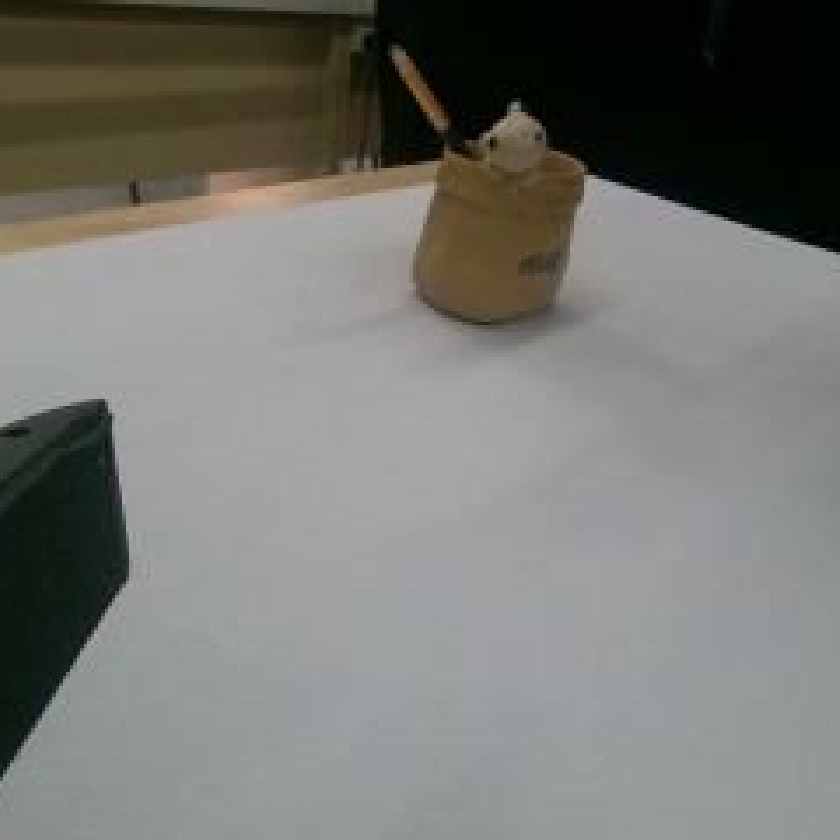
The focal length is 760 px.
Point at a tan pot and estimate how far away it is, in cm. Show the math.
Pixel: (495, 253)
Endpoints: (426, 218), (570, 248)
Apparent size = √((570 - 426)² + (248 - 218)²) = 147 px
Physical size ≈ 7.7 cm
Depth = focal length · physical size / apparent size = 760 · 7.7 / 147 = 39.8 cm
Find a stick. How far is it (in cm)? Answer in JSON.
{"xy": [428, 99], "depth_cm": 36.3}
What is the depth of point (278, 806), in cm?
16.6
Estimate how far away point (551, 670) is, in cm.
20.8
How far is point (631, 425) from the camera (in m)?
0.328
